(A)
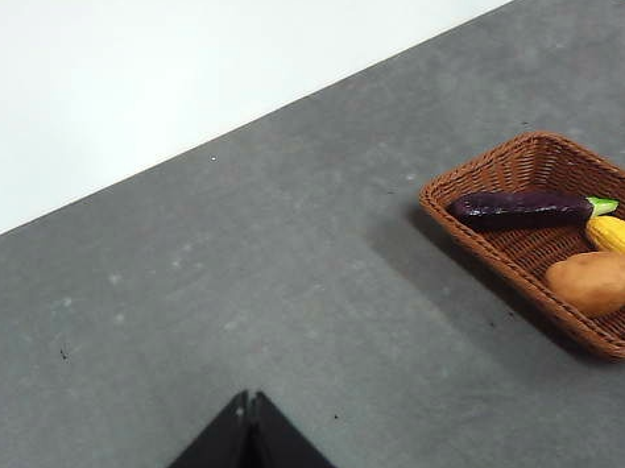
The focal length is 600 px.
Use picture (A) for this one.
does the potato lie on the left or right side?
Right.
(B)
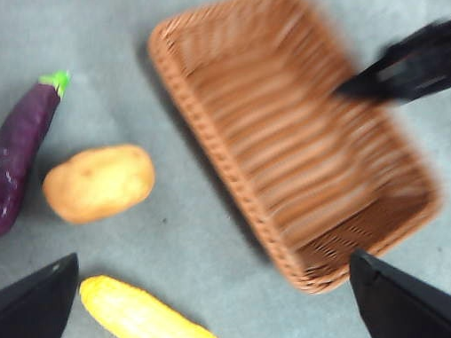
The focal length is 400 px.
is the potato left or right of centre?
Left.
